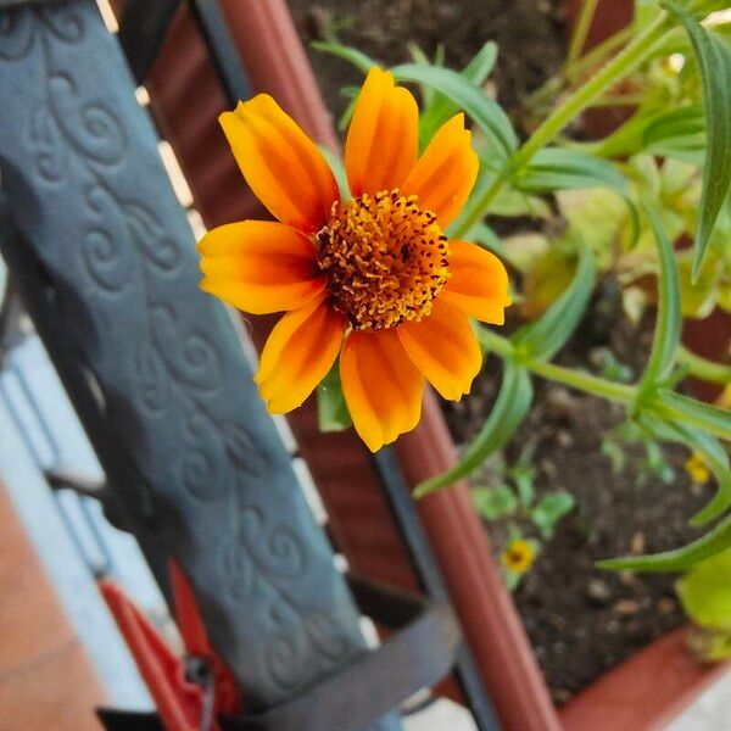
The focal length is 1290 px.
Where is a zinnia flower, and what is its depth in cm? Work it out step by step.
Location: (360, 258)
Edges: (264, 94), (403, 430)
Size in the image = sqrt((403 - 264)^2 + (430 - 94)^2) = 364 px
Physical size: about 4.5 cm
Distance = focal length * physical size / size in the image = 1290 * 4.5 / 364 = 15.9 cm
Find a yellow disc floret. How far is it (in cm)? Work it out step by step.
Location: (383, 260)
Edges: (366, 194), (397, 324)
Size in the image = sqrt((397 - 366)^2 + (324 - 194)^2) = 134 px
Physical size: about 1.7 cm
Distance = focal length * physical size / size in the image = 1290 * 1.7 / 134 = 16.4 cm
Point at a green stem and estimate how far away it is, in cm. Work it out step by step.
Location: (568, 115)
Edges: (453, 232), (668, 17)
Size in the image = sqrt((668 - 453)^2 + (232 - 17)^2) = 304 px
Physical size: about 4.8 cm
Distance = focal length * physical size / size in the image = 1290 * 4.8 / 304 = 20.4 cm
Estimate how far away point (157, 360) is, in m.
0.203
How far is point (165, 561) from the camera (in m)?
0.207
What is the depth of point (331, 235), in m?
0.159
